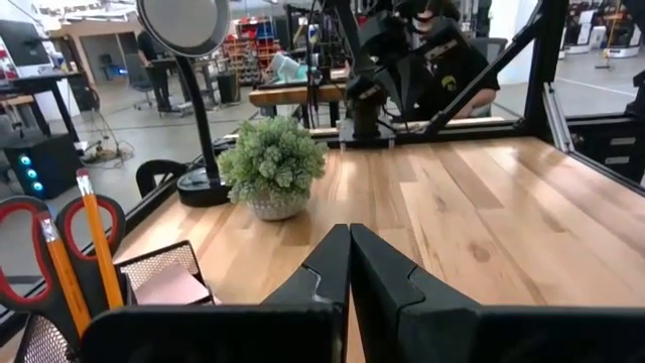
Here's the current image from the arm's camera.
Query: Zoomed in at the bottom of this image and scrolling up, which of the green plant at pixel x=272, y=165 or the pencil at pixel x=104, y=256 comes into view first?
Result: the pencil
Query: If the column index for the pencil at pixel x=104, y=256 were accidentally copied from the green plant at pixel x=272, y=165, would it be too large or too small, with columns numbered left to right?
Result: too large
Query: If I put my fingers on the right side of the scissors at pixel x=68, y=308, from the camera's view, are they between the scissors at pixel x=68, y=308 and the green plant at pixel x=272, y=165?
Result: yes
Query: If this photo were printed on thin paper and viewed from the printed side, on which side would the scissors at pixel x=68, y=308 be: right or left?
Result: left
